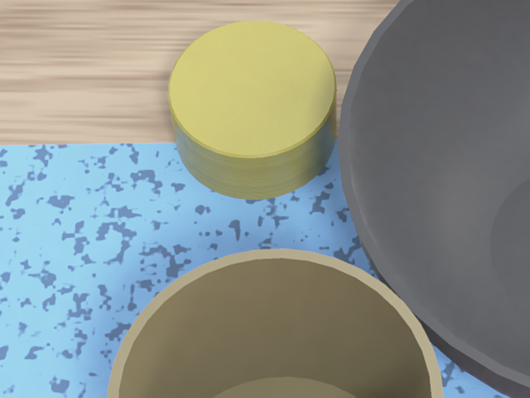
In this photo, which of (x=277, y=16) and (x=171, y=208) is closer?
(x=171, y=208)

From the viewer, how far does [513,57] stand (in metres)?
0.482

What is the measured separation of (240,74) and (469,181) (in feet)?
0.284

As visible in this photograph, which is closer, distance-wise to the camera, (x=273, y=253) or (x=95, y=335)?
(x=273, y=253)

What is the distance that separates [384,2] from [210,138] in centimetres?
10.6

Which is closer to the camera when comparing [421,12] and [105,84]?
[421,12]

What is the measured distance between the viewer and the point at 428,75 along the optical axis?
0.468 meters

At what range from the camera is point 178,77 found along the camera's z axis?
483 mm

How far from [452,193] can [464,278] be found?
0.102 ft

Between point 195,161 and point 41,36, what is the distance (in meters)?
0.093

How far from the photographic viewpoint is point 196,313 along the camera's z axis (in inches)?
15.58

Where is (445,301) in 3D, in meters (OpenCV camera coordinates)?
(0.058, 0.033, 0.447)

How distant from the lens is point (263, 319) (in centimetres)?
41.4

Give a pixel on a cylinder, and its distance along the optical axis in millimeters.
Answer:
[253,109], 474 millimeters

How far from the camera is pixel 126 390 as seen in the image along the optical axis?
14.72 inches

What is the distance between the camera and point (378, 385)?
0.423 metres

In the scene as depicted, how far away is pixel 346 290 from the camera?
38.7 cm

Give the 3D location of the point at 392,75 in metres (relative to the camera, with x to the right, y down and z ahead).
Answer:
(0.041, -0.040, 0.454)
